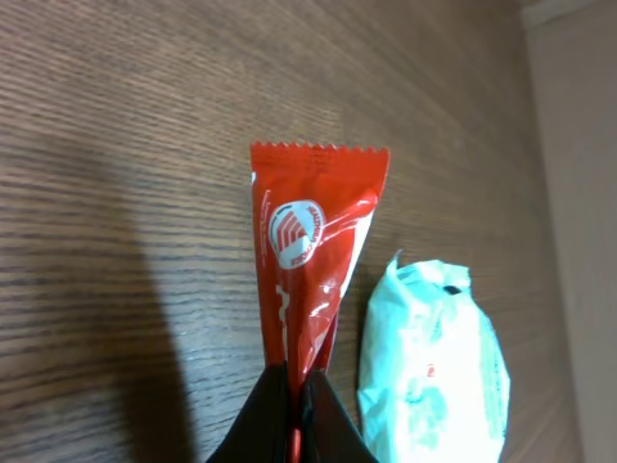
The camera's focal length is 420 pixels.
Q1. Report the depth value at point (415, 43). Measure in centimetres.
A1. about 27.3 centimeters

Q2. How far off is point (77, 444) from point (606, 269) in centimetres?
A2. about 60.0 centimeters

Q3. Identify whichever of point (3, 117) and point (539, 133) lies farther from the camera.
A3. point (539, 133)

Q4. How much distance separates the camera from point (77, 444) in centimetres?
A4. about 9.1 centimeters

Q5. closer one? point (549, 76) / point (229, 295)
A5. point (229, 295)

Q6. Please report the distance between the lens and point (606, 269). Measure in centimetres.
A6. about 52.2 centimeters

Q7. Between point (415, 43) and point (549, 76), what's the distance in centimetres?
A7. about 40.9 centimeters

